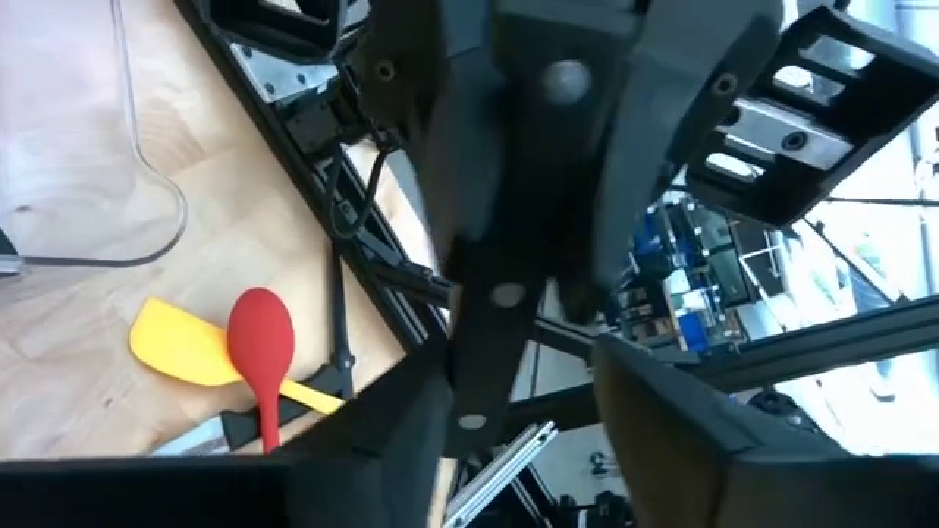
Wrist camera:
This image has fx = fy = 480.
Camera frame question: should the TCP go up or down to point at the knife blade seen at (x=229, y=430)? Return JSON. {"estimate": "down"}
What advance is still needed to bring the fingertips level with the knife blade seen at (x=229, y=430)? Report lengths in cm. Return JSON. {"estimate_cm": 13.1}
How far is the yellow spatula laterally from where the fingertips are? Report lengths in cm. Return JSON. Use signs: + is right. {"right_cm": -17.9}
Sideways move to line up with the red spoon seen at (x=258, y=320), please. Report lengths in cm. Return JSON. Positive means right. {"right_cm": -14.6}
sideways + vertical offset from gripper axis to the handle seen at (x=317, y=401)
Report lengths in cm. Return JSON. Use signs: + is right and down. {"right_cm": -11.8, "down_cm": 14.2}
